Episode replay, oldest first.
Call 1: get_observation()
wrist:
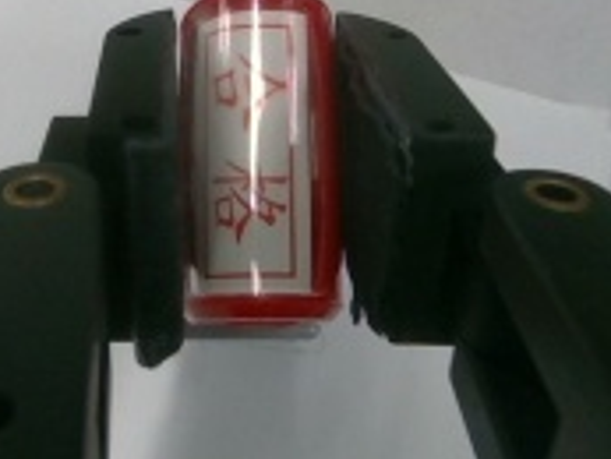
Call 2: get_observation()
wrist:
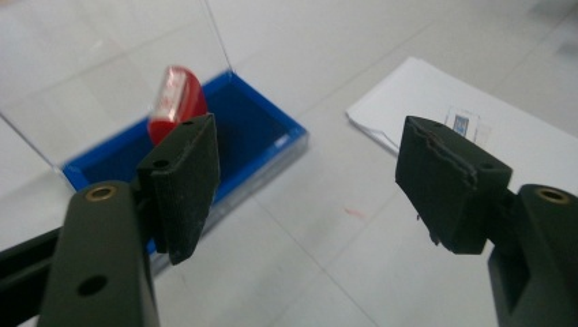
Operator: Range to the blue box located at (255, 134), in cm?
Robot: 20.1cm
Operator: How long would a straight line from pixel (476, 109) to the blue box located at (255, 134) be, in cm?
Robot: 18.0cm
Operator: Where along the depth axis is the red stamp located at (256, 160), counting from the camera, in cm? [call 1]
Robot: 10.2cm
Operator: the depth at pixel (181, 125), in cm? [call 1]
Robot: 10.5cm
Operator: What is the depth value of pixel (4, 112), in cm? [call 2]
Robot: 21.7cm
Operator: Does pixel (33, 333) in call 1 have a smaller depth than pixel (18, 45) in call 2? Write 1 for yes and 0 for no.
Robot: 1
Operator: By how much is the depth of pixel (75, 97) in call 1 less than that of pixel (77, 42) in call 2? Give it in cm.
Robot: 10.1cm
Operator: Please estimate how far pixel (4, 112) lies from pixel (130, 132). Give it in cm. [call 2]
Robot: 11.0cm
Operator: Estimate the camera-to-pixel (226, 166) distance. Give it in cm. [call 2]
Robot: 18.6cm
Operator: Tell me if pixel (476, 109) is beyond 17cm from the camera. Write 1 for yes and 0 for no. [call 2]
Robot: 1
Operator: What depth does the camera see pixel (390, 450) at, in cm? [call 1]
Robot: 16.2cm
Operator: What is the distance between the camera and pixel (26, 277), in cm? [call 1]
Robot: 6.5cm
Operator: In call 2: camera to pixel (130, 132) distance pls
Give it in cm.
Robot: 19.3cm
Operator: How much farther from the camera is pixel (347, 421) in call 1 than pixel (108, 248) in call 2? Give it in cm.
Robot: 10.4cm
